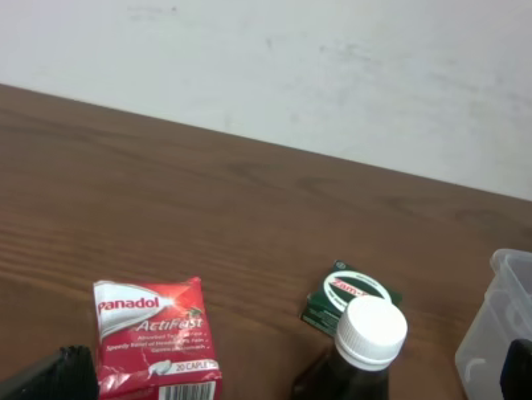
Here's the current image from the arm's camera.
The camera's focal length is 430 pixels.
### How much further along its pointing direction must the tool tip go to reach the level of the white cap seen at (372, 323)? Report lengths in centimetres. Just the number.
8.2

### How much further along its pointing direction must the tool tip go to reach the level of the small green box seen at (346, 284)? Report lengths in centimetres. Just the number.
21.7

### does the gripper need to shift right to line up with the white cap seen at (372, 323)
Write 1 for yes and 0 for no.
1

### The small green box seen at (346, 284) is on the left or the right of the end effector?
right

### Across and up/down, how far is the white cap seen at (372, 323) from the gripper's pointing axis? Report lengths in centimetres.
3.8 to the right and 5.8 down

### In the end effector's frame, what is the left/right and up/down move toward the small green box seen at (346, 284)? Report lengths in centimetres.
4.6 to the right and 13.3 down

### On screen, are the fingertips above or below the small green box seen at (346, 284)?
below

